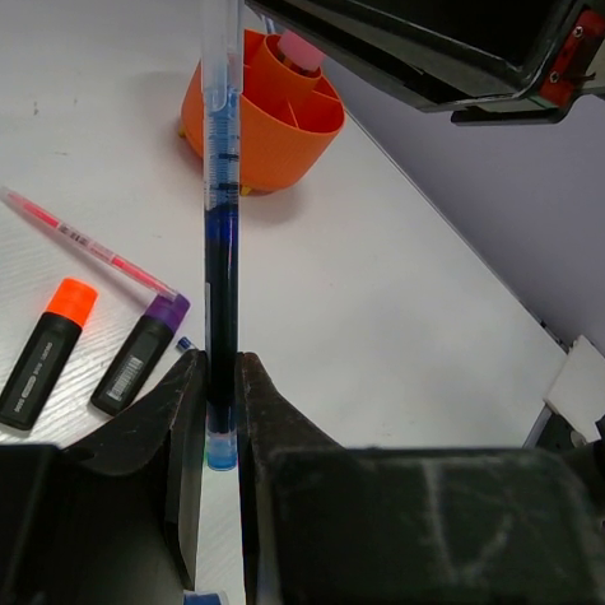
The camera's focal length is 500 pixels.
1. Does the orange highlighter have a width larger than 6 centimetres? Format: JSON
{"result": false}
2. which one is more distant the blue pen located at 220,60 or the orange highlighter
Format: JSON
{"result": "orange highlighter"}
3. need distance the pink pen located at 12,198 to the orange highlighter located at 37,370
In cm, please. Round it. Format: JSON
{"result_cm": 15}
